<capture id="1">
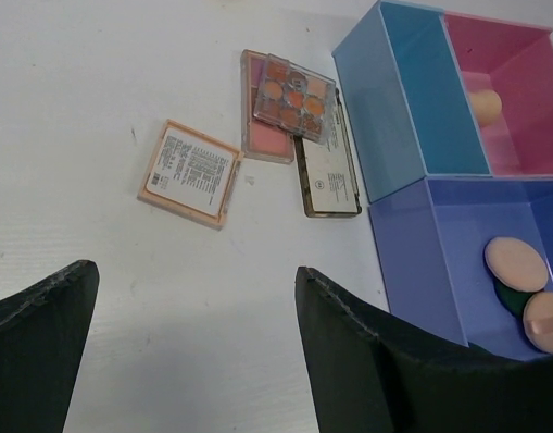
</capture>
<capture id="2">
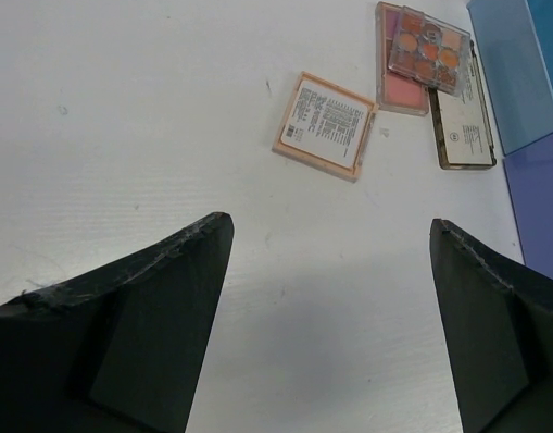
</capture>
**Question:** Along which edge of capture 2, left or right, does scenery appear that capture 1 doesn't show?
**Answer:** Left

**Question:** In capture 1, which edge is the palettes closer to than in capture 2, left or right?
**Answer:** Left

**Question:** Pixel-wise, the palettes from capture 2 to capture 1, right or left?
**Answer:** Left

